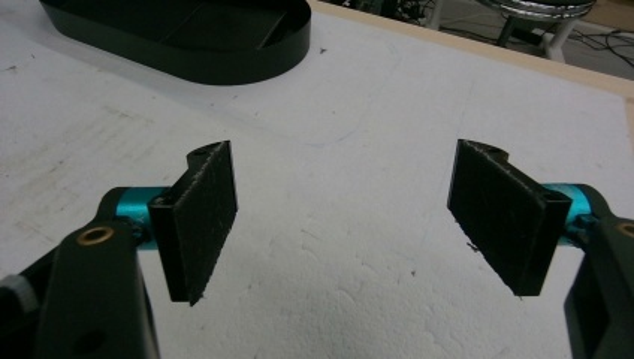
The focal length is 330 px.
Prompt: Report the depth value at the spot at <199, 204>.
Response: It's roughly 8.6 cm from the lens.

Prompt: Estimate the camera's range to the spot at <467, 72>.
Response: The depth is 29.9 cm.

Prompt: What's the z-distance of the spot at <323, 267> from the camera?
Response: The depth is 16.9 cm.

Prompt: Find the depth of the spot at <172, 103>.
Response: Roughly 25.5 cm.

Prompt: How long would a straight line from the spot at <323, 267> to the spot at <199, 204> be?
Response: Around 9.8 cm.

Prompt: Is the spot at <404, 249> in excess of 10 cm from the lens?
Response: yes

